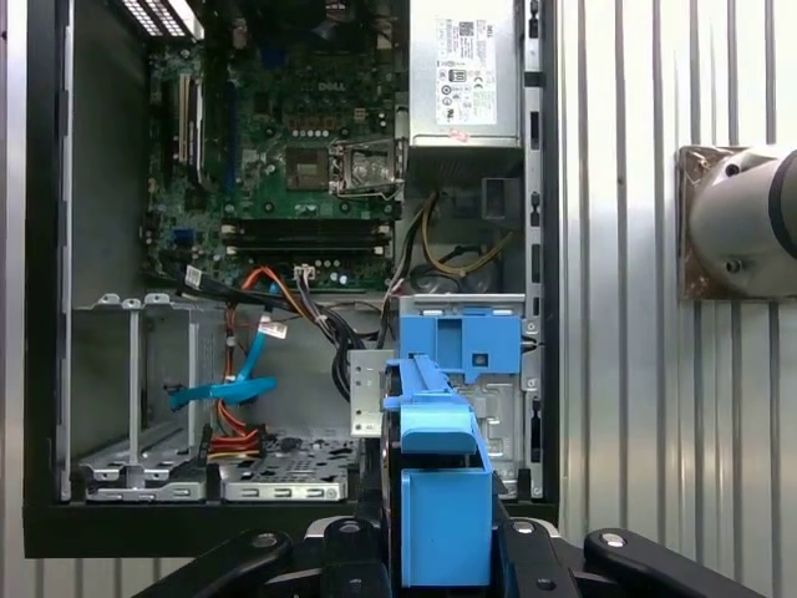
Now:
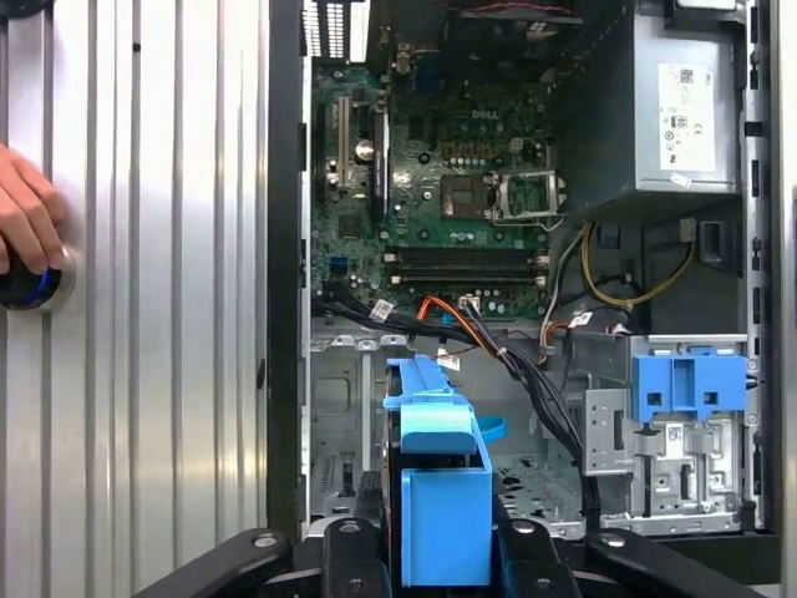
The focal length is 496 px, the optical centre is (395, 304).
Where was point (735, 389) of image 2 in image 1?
[508, 351]
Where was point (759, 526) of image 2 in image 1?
[536, 495]
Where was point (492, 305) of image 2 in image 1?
[334, 276]
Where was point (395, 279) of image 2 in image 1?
[230, 250]
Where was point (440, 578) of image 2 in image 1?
moved
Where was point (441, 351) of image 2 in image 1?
[264, 319]
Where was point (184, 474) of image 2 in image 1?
hidden
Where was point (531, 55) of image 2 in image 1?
[339, 18]
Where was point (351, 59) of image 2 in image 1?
[195, 36]
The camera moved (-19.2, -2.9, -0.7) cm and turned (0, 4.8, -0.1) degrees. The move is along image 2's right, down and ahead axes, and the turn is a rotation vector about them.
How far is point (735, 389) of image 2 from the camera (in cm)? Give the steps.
Same point in image 1: (508, 351)
Lens distortion: small
Corrected for the turn = (508, 351) rotated by (0, -4.8, 0.1) degrees = (465, 350)
Disparity in x = 465 - 735 = -270 px
Pixels from centre = 465 - 395 = 70 px
Depth = (focal length * move right - pixels from centre * move ahead) / disparity = (496 * (-19.2) - 70 * (-0.7)) / (-270) = (-9523.2 - (-49)) / (-270) = -9474.2 / (-270) = 35.1 cm
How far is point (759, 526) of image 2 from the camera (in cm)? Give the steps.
Same point in image 1: (536, 495)
Lens distortion: small
Corrected for the turn = (536, 495) rotated by (0, -4.8, 0.1) degrees = (492, 491)
Disparity in x = 492 - 759 = -267 px
Pixels from centre = 492 - 395 = 97 px
Depth = (focal length * move right - pixels from centre * move ahead) / disparity = (496 * (-19.2) - 97 * (-0.7)) / (-267) = (-9523.2 - (-67.9)) / (-267) = -9455.3 / (-267) = 35.4 cm
